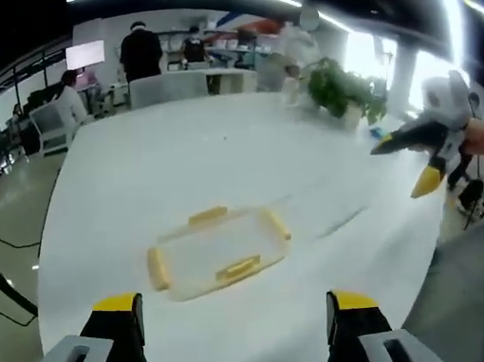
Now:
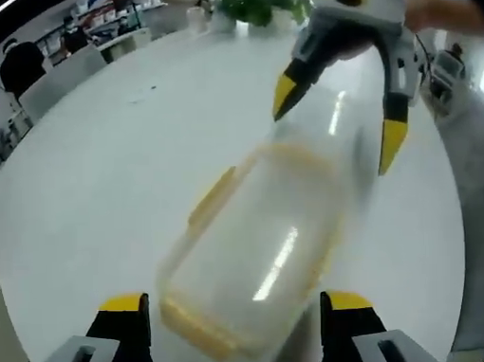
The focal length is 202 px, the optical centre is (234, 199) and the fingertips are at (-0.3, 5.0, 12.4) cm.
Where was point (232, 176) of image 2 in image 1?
[225, 213]
